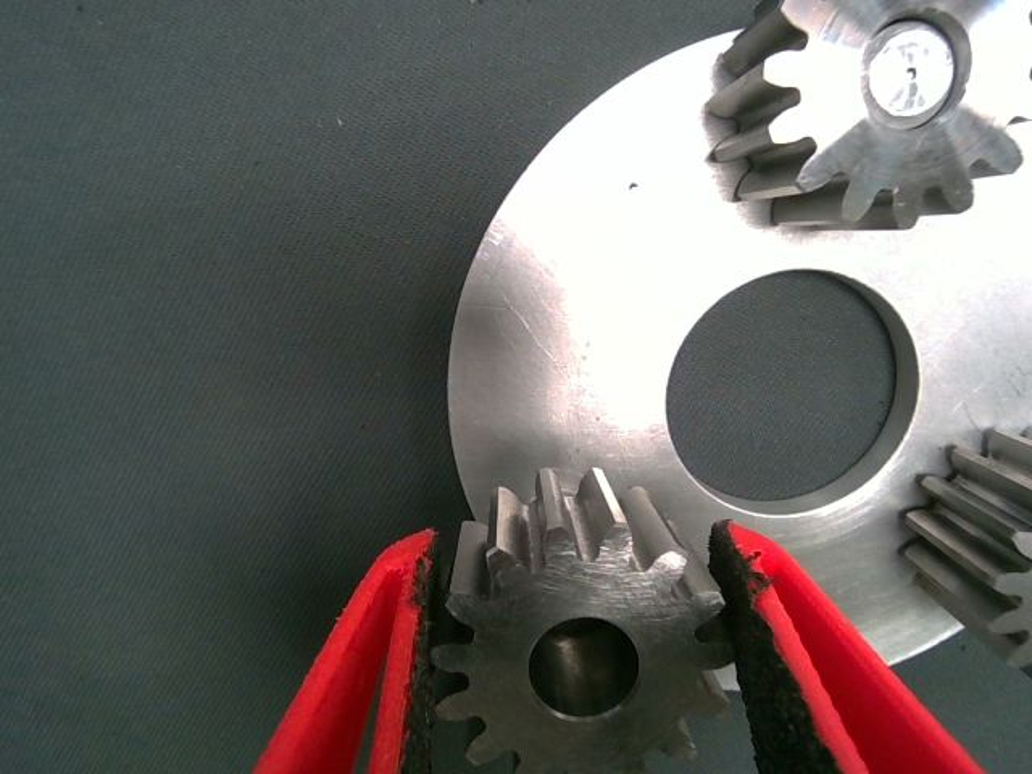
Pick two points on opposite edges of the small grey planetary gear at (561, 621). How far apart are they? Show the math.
Actual span ≈ 3.3 cm
Endpoints: (461, 621), (711, 621)
Span in the image = 711 − 461 = 250 px
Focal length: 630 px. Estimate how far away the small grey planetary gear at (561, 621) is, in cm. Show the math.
Depth = focal length × actual span ÷ span in the image = 630 × 3.3 ÷ 250 = 8.3 cm
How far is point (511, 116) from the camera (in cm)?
11.2
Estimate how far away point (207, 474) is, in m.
0.128
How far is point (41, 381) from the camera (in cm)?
12.2
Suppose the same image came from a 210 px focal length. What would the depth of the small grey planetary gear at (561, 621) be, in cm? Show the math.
Depth = focal length × actual span ÷ span in the image = 210 × 3.3 ÷ 250 = 2.8 cm
